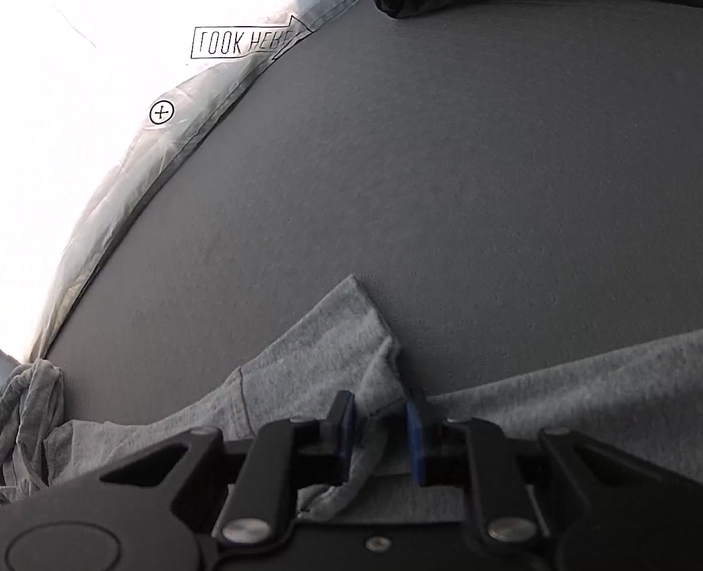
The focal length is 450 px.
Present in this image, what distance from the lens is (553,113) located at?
0.205 meters

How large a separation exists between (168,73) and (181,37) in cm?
4.3

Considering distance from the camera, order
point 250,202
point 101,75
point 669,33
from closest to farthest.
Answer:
point 669,33, point 250,202, point 101,75

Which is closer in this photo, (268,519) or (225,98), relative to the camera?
(268,519)

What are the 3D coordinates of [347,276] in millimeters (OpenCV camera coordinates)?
(-2, -4, 231)

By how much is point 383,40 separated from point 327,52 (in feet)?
0.229

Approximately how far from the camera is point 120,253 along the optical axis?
45.3 centimetres

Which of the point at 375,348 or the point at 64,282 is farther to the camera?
the point at 64,282

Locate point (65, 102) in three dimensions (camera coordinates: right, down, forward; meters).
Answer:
(-0.306, -0.192, 0.380)

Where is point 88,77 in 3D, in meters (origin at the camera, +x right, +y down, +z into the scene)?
(-0.283, -0.219, 0.384)

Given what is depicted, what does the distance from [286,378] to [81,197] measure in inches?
16.16

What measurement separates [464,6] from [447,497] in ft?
1.140

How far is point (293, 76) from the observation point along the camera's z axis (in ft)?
1.334

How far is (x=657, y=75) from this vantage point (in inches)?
6.94

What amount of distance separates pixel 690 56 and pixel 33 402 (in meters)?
0.537

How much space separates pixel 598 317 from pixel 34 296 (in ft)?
1.866

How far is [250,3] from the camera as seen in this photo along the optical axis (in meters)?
0.431

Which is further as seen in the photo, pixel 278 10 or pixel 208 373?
pixel 278 10

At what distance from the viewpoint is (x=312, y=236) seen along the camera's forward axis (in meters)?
0.264

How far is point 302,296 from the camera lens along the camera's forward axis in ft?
0.799

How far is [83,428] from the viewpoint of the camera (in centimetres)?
31.1

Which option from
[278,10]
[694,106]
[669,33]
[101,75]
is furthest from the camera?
[278,10]

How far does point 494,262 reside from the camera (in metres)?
0.185
